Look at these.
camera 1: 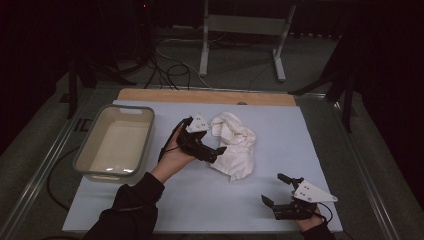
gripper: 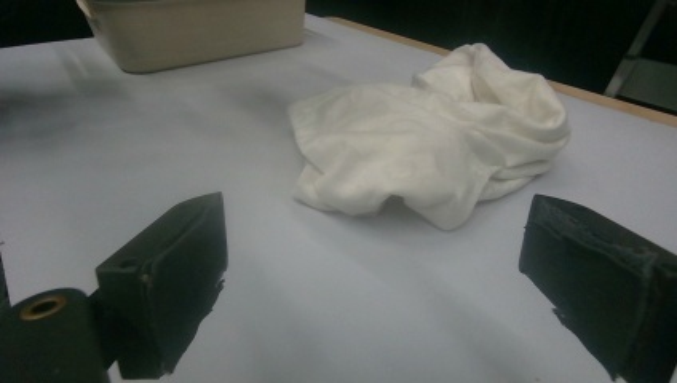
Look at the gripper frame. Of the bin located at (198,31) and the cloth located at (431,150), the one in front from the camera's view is the cloth.
